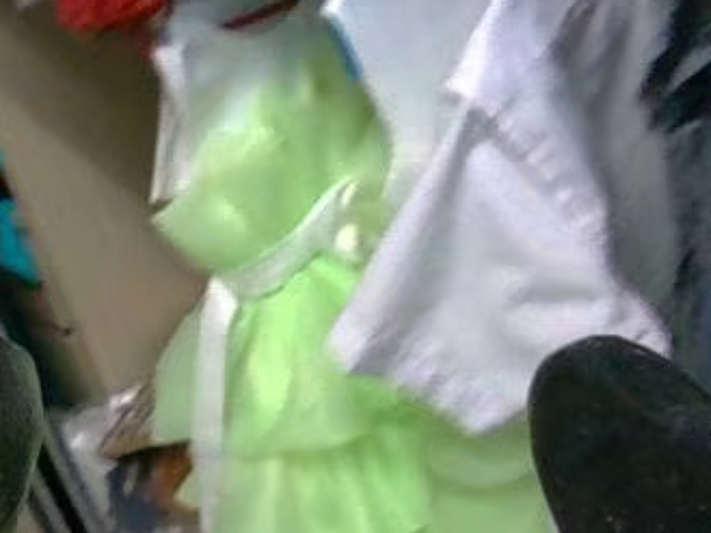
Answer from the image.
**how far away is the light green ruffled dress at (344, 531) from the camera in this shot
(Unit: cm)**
55.9

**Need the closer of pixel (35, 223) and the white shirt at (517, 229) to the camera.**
white shirt at (517, 229)

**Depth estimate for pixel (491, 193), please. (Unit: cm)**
40.5

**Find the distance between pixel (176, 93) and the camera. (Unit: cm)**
55.8

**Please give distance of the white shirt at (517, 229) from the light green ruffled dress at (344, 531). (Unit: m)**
0.254

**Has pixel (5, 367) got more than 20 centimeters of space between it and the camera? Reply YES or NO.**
NO

